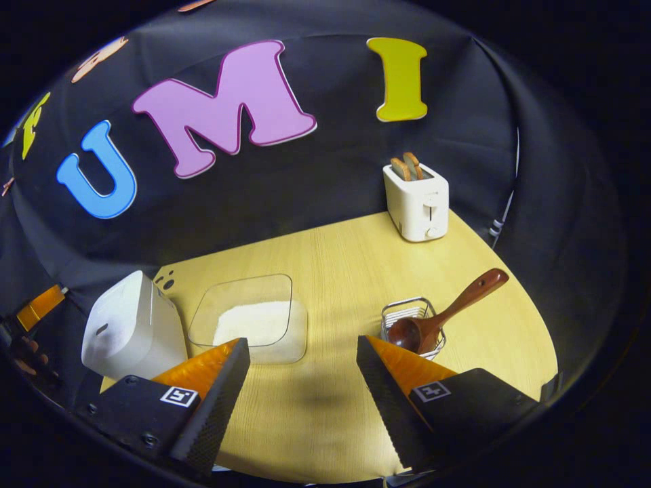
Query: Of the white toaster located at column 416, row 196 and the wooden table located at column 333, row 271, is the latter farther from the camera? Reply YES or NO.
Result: YES
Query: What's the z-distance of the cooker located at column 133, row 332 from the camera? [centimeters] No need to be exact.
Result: ~22 centimeters
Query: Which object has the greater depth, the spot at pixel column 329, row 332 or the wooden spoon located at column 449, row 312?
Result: the spot at pixel column 329, row 332
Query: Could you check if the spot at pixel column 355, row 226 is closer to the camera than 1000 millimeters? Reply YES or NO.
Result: YES
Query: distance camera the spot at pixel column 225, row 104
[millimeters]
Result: ~327 millimeters
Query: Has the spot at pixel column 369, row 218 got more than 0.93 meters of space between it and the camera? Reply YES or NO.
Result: NO
